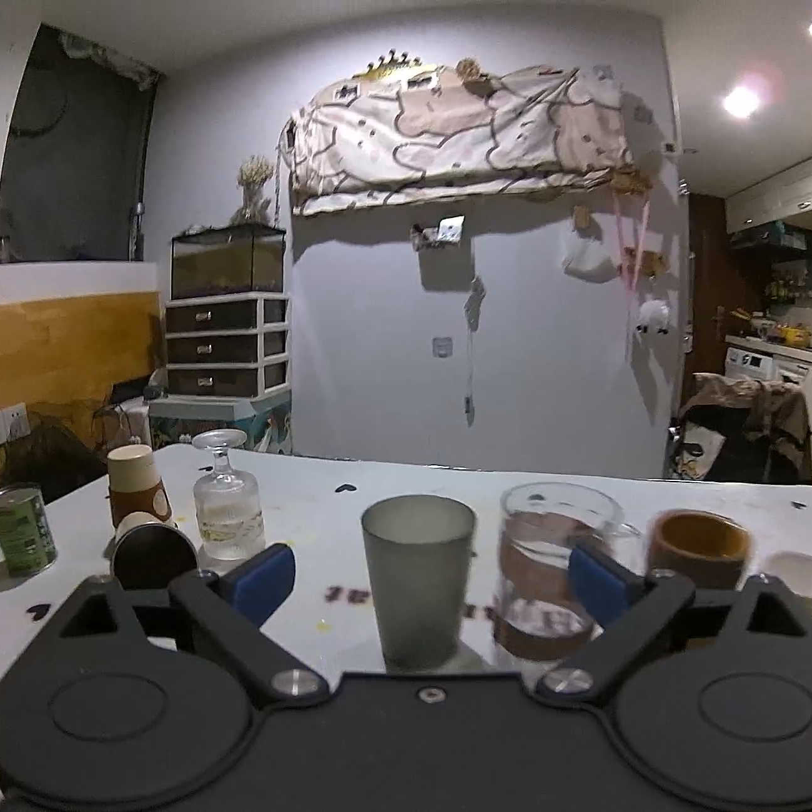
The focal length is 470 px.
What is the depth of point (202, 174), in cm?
123.2
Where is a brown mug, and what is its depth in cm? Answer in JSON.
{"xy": [715, 562], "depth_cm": 22.1}
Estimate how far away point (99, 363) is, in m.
1.135
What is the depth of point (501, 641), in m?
0.288
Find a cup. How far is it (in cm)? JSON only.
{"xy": [413, 601], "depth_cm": 28.7}
